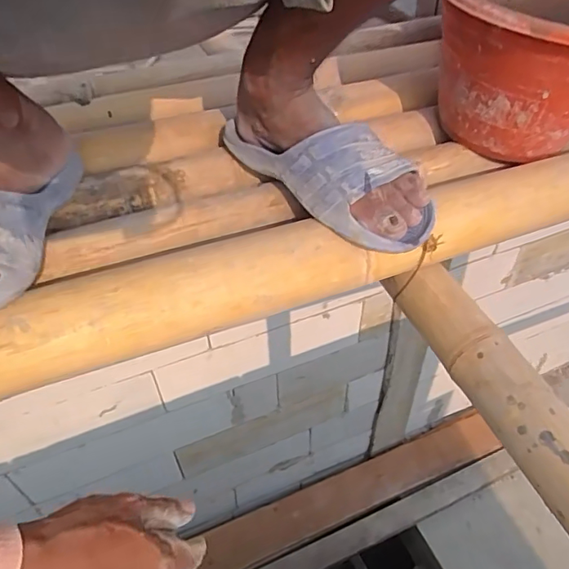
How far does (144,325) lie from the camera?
41.4 centimetres

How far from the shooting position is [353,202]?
1.458ft

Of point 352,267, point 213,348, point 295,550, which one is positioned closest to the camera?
point 352,267

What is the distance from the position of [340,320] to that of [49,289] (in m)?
1.063

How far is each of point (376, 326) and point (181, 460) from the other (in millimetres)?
706

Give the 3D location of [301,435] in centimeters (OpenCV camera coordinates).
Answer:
(6.0, 52.2, 173.1)

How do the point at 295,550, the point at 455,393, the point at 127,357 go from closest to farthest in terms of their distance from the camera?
the point at 127,357
the point at 295,550
the point at 455,393

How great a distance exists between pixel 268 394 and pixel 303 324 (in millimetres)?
280

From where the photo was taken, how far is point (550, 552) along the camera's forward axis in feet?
5.601

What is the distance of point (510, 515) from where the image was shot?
184.6cm

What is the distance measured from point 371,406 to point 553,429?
4.662 ft

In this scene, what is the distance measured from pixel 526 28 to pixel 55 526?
0.518 metres

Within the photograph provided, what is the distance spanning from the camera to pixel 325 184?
458 mm

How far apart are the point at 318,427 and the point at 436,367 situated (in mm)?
456

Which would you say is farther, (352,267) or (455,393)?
(455,393)

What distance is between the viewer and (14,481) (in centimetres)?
127.8

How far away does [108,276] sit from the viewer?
42.2 centimetres

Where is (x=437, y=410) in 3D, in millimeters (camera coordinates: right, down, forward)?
(642, 526, 2069)

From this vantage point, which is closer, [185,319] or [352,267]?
[185,319]

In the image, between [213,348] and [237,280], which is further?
[213,348]

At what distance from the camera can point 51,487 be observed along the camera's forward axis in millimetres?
1318

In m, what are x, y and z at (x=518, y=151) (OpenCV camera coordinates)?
(0.261, -0.148, 0.559)

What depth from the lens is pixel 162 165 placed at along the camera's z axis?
553 mm
